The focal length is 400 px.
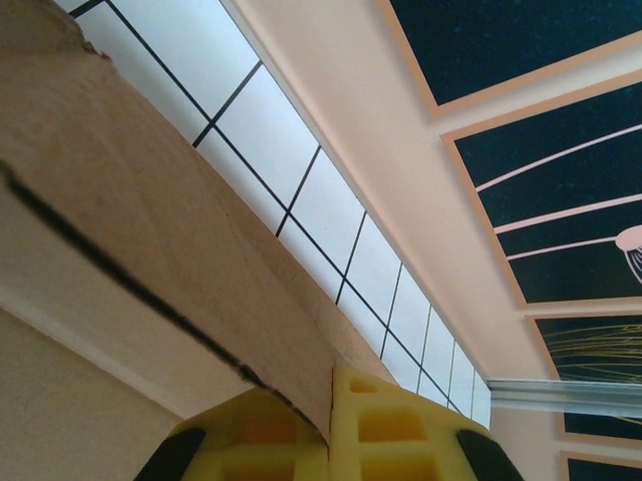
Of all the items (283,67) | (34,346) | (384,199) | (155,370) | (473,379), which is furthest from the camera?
(473,379)

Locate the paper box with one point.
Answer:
[131,221]

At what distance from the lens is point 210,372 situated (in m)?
0.254

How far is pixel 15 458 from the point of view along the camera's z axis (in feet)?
0.577

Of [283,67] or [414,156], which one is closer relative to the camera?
[283,67]

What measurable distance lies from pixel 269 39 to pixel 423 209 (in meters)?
0.263

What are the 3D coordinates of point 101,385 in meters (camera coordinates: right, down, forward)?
(-0.113, 0.074, 0.204)

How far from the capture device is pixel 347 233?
0.429 metres

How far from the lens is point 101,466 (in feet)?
0.662

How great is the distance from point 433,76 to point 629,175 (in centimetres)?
21.6

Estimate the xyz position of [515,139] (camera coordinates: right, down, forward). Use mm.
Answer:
(194, -102, 390)

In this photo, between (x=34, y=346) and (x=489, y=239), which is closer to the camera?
(x=34, y=346)

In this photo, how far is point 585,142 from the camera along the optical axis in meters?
0.372

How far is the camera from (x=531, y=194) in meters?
0.434

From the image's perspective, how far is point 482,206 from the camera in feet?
1.531

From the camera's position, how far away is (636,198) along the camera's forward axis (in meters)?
0.400

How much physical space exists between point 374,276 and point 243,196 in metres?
0.205

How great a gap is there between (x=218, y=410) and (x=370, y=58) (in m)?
0.367
